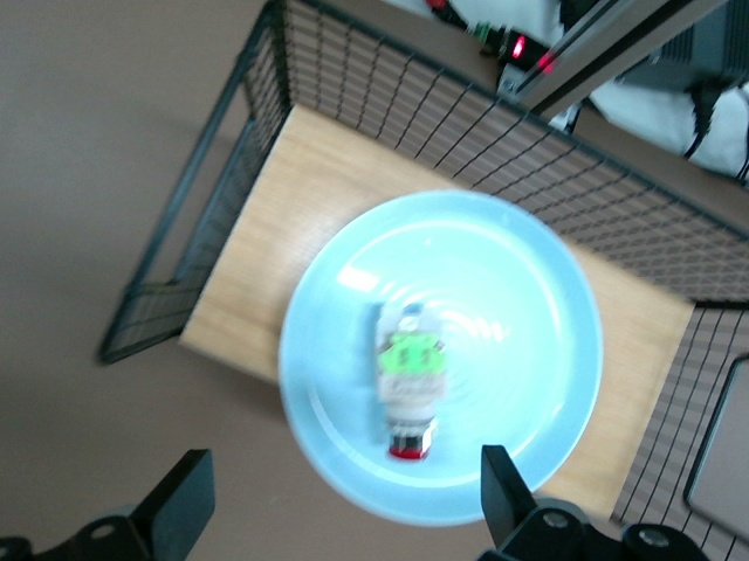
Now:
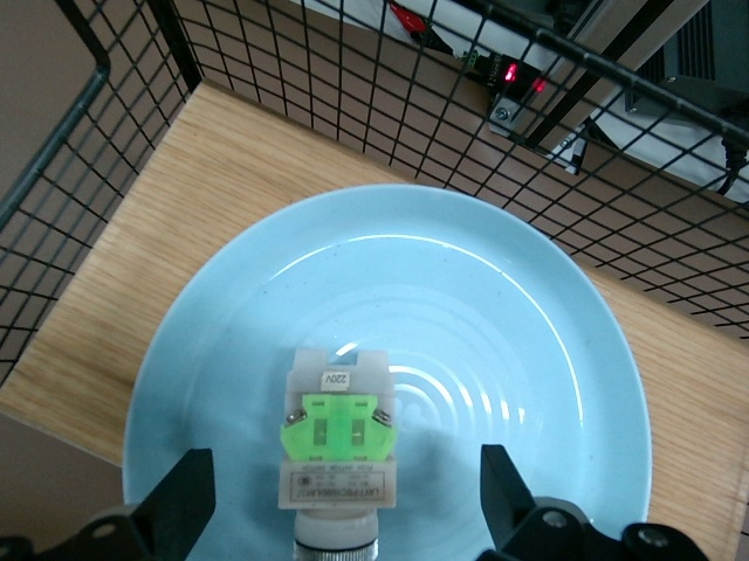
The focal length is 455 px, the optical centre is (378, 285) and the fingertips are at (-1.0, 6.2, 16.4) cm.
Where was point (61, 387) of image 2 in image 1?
[223, 328]
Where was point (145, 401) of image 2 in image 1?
[289, 338]
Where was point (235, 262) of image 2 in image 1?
[337, 247]
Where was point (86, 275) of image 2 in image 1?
[231, 252]
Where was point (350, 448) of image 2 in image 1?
[421, 365]
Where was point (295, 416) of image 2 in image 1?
[386, 347]
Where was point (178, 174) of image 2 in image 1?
[285, 178]
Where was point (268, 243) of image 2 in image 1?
[357, 233]
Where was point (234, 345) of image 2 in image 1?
[335, 301]
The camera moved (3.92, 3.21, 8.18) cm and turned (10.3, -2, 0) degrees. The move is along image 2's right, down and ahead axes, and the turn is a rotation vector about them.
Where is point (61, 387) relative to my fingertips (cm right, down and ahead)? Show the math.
Match in image 1: (223, 328)
Lens distortion: small
Corrected for the turn = (223, 328) rotated by (-10.3, 2, 0) degrees = (236, 412)
Shift in x = 236 - 61 = 175 px
Pixels from centre = 236 - 378 = -142 px
Depth = (focal length * move right - pixels from centre * move ahead) / shift = (455 * 3.92 - (-142) * 8.18) / 175 = (1783.6 - (-1161.56)) / 175 = 2945.16 / 175 = 16.8 cm
Right of the camera = (x - centre x) * depth / focal length = (61 - 378) * 16.8 / 455 = -11.7 cm
Down from the camera = (y - centre y) * depth / focal length = (387 - 285) * 16.8 / 455 = 3.8 cm
From the fingertips = (right, down, depth) - fingertips = (-11.7, 3.8, 16.8) - (-1.0, 6.2, 16.4) = (-10.7, -2.4, 0.4) cm
Is that point where the fingertips would close? no
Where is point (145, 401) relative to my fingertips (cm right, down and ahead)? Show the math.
Match in image 1: (289, 338)
Lens distortion: small
Corrected for the turn = (289, 338) rotated by (-10.3, 2, 0) degrees = (302, 423)
Shift in x = 302 - 145 = 157 px
Pixels from centre = 302 - 378 = -76 px
Depth = (focal length * move right - pixels from centre * move ahead) / shift = (455 * 3.92 - (-76) * 8.18) / 157 = (1783.6 - (-621.68)) / 157 = 2405.28 / 157 = 15.3 cm
Right of the camera = (x - centre x) * depth / focal length = (145 - 378) * 15.3 / 455 = -7.8 cm
Down from the camera = (y - centre y) * depth / focal length = (401 - 285) * 15.3 / 455 = 3.9 cm
From the fingertips = (right, down, depth) - fingertips = (-7.8, 3.9, 15.3) - (-1.0, 6.2, 16.4) = (-6.8, -2.3, -1.1) cm
Is that point where the fingertips would close? no
